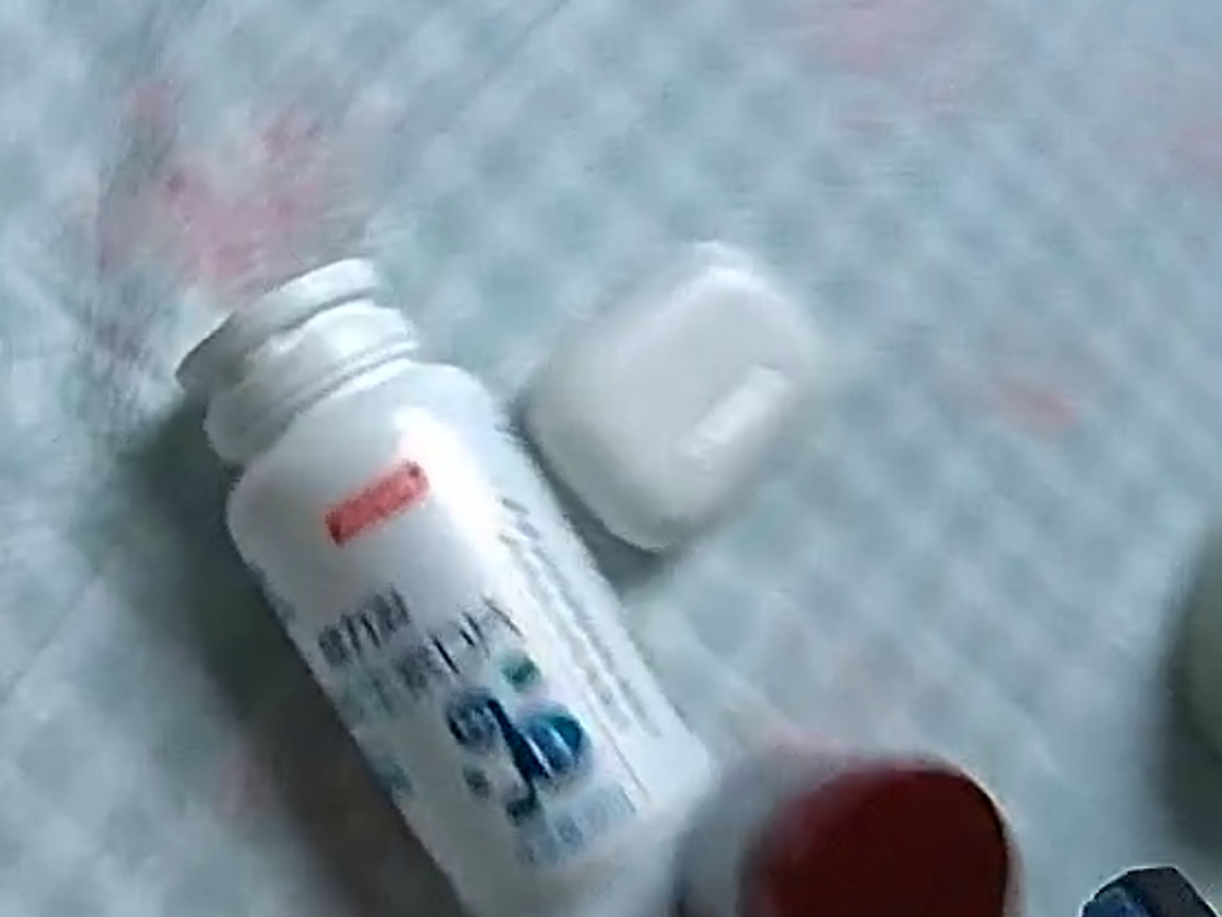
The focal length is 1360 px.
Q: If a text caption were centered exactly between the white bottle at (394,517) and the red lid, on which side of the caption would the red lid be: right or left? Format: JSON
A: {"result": "right"}
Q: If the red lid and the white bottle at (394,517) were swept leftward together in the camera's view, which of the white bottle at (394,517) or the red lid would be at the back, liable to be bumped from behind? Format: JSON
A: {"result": "the red lid"}
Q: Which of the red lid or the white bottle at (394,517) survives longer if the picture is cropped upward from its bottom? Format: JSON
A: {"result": "the white bottle"}
